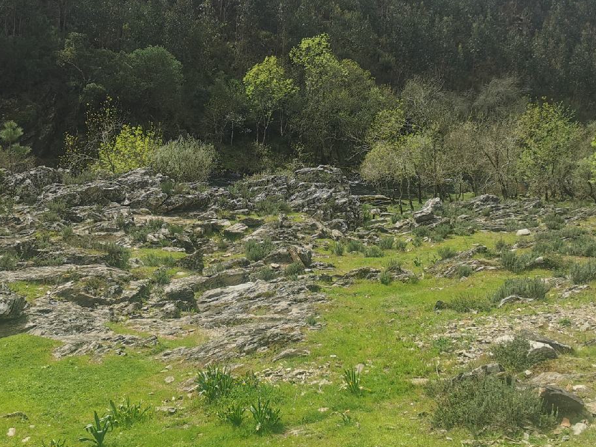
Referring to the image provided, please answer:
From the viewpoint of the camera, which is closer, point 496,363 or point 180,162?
point 496,363

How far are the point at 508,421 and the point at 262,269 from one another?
16122mm

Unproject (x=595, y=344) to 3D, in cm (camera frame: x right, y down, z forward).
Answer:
(758, 306, 1395)

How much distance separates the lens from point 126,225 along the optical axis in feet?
109

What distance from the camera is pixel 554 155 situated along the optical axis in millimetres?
56514

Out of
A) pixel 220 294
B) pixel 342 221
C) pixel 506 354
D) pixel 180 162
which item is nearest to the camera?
pixel 506 354

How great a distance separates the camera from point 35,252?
26507mm

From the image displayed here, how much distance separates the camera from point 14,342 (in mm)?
16840

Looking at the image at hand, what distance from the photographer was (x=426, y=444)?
10164mm

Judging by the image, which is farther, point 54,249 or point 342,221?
point 342,221

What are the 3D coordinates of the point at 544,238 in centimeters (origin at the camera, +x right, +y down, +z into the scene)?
(1377, 74, 2987)

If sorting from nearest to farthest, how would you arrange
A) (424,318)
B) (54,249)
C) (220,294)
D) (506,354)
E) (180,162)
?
1. (506,354)
2. (424,318)
3. (220,294)
4. (54,249)
5. (180,162)

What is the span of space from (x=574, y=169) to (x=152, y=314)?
51505 millimetres

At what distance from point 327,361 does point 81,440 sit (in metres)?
6.58

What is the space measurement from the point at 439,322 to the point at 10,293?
1594 centimetres

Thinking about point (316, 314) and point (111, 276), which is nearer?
point (316, 314)

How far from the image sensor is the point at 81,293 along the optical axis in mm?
21504

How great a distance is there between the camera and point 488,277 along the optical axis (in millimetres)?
23009

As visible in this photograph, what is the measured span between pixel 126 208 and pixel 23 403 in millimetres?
26204

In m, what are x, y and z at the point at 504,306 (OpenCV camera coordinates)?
(6.82, 2.71, 17.77)

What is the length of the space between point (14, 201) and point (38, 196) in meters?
1.86

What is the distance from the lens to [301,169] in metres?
63.6

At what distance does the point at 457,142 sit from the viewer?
6356 cm
